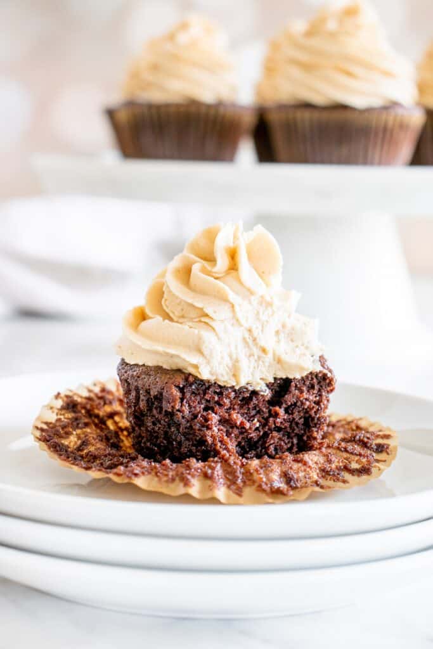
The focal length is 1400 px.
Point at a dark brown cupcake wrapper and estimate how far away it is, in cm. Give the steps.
Location: (342, 134)
Edge pixels: (256, 144), (418, 135)
Size in the image = √((418 − 256)² + (144 − 135)²) = 162 px
Physical size ≈ 7.4 cm
Depth = focal length × physical size ÷ size in the image = 1400 × 7.4 ÷ 162 = 64.0 cm
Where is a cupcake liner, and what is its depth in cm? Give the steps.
Location: (240, 480)
Edge pixels: (35, 436), (380, 472)
Size in the image = √((380 − 35)² + (472 − 436)²) = 347 px
Physical size ≈ 9.4 cm
Depth = focal length × physical size ÷ size in the image = 1400 × 9.4 ÷ 347 = 37.9 cm
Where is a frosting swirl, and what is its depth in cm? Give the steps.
Location: (224, 314)
Edge pixels: (129, 312), (316, 321)
Size in the image = √((316 − 129)² + (321 − 312)²) = 187 px
Physical size ≈ 5.4 cm
Depth = focal length × physical size ÷ size in the image = 1400 × 5.4 ÷ 187 = 40.4 cm
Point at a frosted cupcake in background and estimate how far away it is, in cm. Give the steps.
Location: (182, 98)
Edge pixels: (160, 158), (208, 21)
Size in the image = √((208 − 160)² + (158 − 21)²) = 145 px
Physical size ≈ 7.1 cm
Depth = focal length × physical size ÷ size in the image = 1400 × 7.1 ÷ 145 = 68.6 cm
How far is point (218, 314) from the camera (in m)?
0.395
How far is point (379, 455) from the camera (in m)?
0.387
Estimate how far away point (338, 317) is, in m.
0.606
